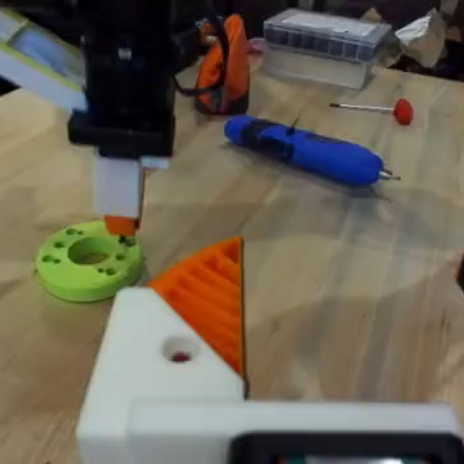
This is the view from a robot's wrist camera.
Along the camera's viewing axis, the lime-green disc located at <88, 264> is 42 cm out.
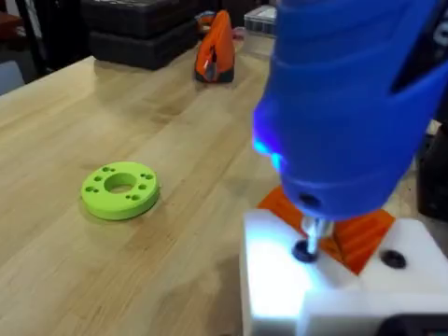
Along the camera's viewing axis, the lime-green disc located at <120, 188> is 42 cm out.
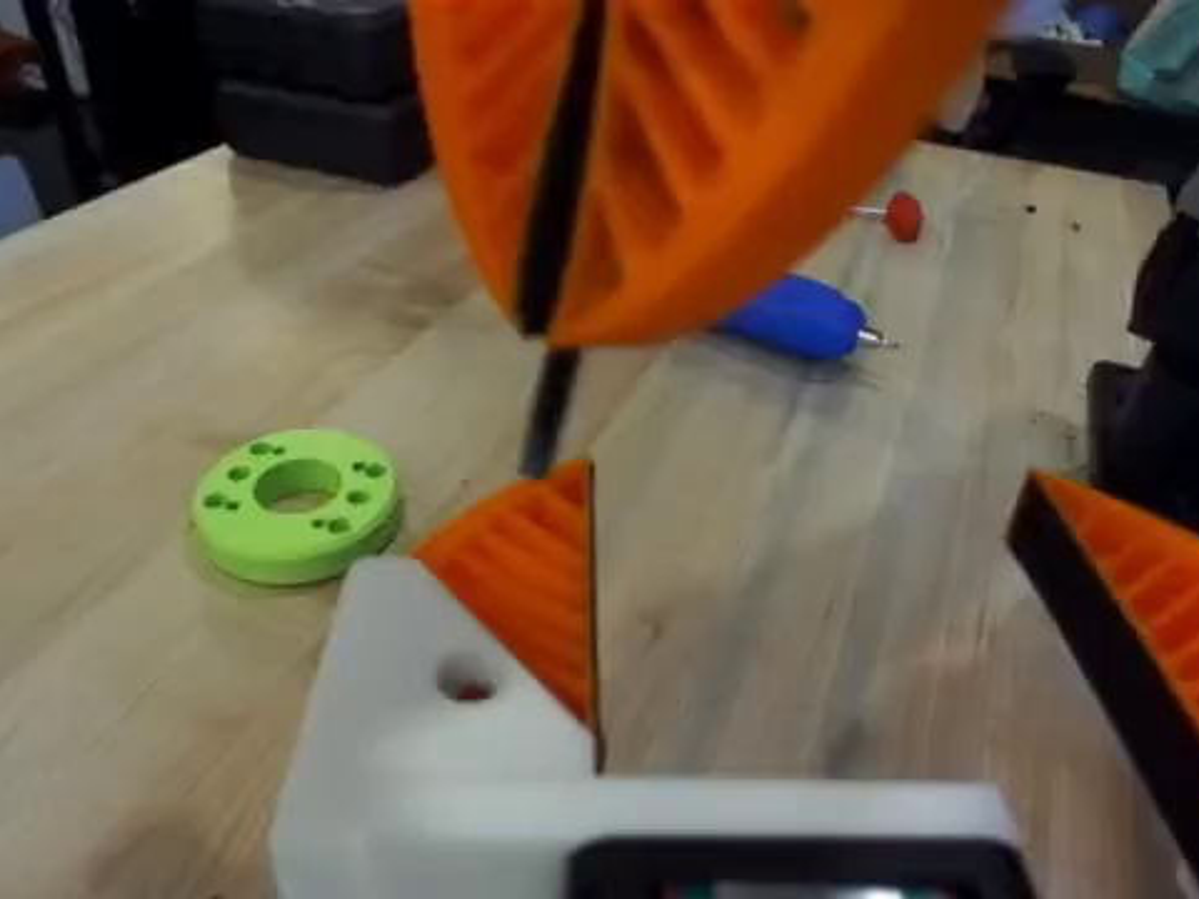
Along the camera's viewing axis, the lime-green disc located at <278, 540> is 38 cm out.
